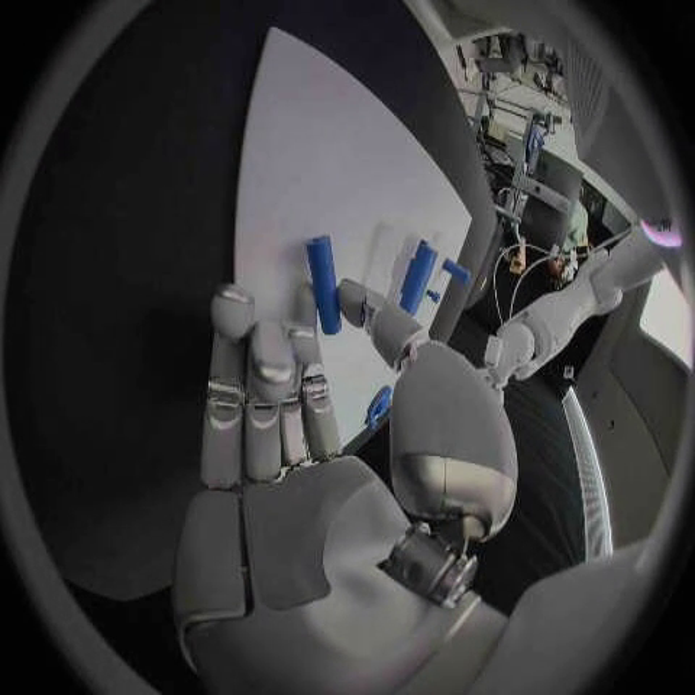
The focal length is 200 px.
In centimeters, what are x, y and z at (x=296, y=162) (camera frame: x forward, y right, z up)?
(8.1, -2.4, 7.6)

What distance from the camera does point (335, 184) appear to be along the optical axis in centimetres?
10.2

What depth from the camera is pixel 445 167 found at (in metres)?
0.166

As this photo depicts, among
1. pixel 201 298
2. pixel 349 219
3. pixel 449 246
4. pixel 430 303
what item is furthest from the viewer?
pixel 430 303

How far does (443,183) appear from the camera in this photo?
6.86 inches

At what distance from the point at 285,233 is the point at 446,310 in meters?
0.454

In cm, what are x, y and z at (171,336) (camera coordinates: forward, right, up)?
(8.2, -9.4, 0.5)

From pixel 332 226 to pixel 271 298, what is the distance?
5.3 cm

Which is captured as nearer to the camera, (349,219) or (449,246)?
(349,219)

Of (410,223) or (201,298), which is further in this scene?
(410,223)

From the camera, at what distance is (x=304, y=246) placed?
111mm

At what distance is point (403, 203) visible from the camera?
14.7 centimetres

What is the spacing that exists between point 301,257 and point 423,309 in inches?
9.27

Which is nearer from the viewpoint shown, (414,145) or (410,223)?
(414,145)

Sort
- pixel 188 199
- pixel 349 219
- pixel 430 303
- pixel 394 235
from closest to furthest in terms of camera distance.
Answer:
pixel 188 199, pixel 349 219, pixel 394 235, pixel 430 303

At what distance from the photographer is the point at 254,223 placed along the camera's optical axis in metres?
0.084

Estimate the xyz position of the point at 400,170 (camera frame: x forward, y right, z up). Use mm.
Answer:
(127, 46, 113)

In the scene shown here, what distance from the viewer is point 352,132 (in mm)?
90

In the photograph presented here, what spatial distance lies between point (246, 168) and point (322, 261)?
57mm

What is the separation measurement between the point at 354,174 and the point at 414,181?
7.5cm

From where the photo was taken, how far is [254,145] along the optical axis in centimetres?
6.4

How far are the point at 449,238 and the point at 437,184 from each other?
9.4 centimetres

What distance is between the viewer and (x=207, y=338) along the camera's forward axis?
9.8 centimetres
